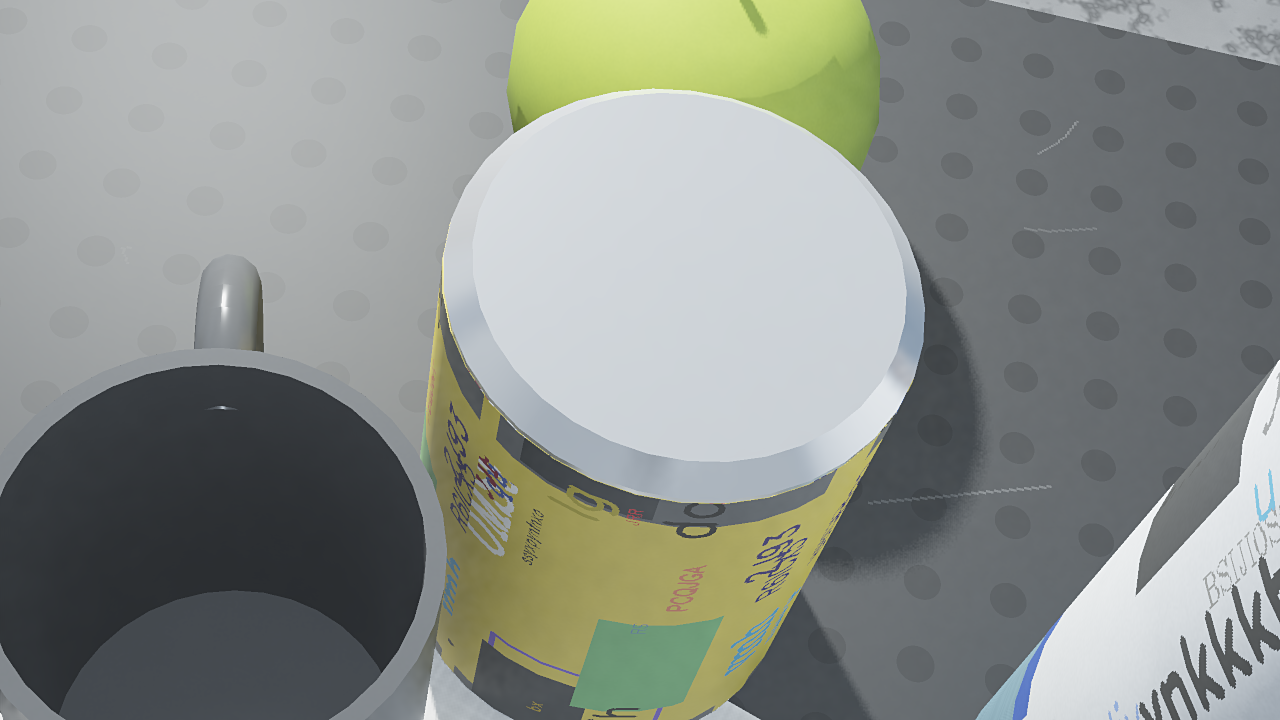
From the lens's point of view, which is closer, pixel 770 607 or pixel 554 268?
pixel 554 268

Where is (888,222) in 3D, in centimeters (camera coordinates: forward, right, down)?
(29.7, 3.9, -2.1)

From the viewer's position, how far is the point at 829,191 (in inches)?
11.71

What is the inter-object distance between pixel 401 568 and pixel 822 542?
0.227ft

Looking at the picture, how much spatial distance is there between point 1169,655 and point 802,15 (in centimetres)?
15.5

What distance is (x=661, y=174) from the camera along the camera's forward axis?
0.966ft

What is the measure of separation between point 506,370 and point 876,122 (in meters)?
0.148

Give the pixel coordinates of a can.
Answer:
[653, 397]

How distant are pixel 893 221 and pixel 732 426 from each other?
0.049m

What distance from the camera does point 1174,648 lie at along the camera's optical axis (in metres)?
0.266

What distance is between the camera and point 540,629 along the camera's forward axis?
319mm

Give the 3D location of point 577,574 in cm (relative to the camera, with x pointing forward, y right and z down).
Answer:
(29.7, -1.0, 3.3)

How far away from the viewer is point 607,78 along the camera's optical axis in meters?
0.367

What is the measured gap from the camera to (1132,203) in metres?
0.449

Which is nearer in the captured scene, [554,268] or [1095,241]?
[554,268]

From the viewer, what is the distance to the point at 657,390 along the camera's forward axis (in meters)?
0.274

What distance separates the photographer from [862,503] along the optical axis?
397 mm

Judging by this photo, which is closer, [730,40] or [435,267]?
[730,40]
